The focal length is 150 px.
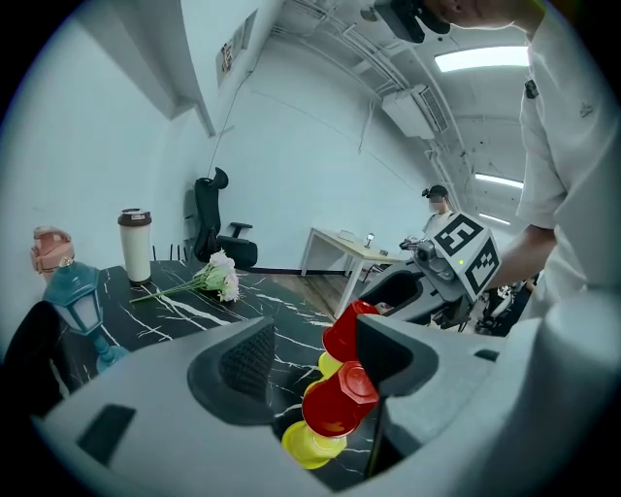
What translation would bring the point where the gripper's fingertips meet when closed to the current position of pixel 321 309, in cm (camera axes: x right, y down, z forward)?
(8.3, 65.9, 144.0)

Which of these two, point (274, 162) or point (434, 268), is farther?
point (274, 162)

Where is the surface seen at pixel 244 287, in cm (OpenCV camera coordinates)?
(-21.7, 13.3, 42.3)

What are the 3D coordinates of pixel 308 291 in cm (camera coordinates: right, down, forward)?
(-6.9, 59.4, 181.9)

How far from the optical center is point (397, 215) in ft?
9.240

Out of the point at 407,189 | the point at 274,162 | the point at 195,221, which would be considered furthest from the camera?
the point at 407,189

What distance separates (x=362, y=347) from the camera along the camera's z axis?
2.98 inches

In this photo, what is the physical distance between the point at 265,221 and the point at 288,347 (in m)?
1.579

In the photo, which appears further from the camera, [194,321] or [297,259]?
[297,259]

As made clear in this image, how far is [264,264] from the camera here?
6.140ft

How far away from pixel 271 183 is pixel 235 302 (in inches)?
59.02

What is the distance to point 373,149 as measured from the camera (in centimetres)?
202.2

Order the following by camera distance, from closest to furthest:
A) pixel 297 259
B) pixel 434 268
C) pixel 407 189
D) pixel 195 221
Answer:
pixel 434 268 → pixel 195 221 → pixel 297 259 → pixel 407 189

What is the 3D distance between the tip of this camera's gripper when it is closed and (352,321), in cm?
9.7

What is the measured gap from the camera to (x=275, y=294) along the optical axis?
44.1 centimetres

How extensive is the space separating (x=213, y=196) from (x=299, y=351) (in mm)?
1445

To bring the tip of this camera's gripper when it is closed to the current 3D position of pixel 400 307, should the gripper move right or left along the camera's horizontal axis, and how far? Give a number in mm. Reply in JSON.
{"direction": "right", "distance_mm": 101}

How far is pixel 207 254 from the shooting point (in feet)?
3.508

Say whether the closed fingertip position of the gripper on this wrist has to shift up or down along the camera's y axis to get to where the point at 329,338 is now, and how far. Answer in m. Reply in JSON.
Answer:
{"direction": "down", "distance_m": 0.087}

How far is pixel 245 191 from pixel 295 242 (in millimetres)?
897

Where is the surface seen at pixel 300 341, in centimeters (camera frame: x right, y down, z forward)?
(-3.0, 22.0, 29.9)

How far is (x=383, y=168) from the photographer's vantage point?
225.4 centimetres

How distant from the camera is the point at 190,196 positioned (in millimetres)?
983

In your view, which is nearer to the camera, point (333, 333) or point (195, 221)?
point (333, 333)

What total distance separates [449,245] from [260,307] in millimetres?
419

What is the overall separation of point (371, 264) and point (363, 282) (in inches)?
14.72

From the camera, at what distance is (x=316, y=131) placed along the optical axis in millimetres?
1559
